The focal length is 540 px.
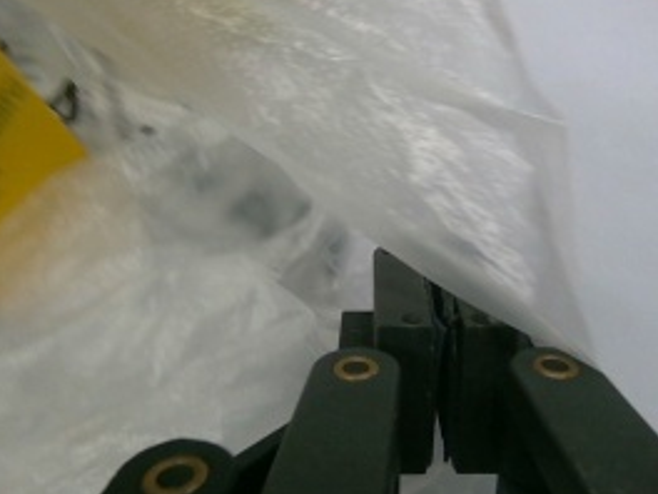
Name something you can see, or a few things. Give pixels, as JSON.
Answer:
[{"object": "bag", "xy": [464, 178]}]

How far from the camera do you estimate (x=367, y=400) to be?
0.065 metres

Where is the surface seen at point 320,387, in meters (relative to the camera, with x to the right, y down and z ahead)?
(-0.001, 0.018, 0.068)

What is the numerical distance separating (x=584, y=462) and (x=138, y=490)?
0.148 feet

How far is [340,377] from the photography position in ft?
0.230

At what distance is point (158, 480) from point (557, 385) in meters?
0.047

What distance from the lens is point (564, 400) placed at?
0.062 m

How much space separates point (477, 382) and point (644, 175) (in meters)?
0.095

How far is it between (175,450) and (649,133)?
145 millimetres

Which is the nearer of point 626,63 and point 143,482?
point 143,482

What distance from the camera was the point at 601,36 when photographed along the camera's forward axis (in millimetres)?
162

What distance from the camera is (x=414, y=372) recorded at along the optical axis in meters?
0.078

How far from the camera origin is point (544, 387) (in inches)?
2.55

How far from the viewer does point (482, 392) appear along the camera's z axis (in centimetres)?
7.6

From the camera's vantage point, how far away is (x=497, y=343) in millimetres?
77

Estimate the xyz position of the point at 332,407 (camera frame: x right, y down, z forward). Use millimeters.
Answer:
(1, 19, 64)
